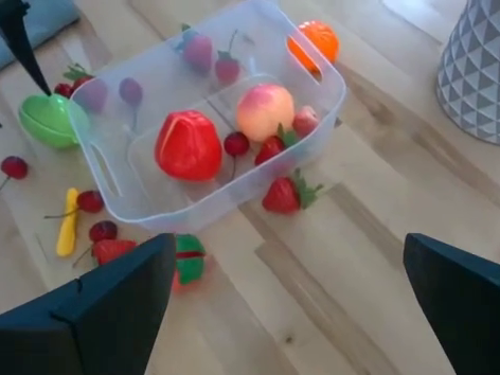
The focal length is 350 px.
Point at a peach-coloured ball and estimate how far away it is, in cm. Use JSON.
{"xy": [264, 106], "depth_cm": 30.4}
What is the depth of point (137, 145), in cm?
35.2
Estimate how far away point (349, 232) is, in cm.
29.7
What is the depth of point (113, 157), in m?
0.324
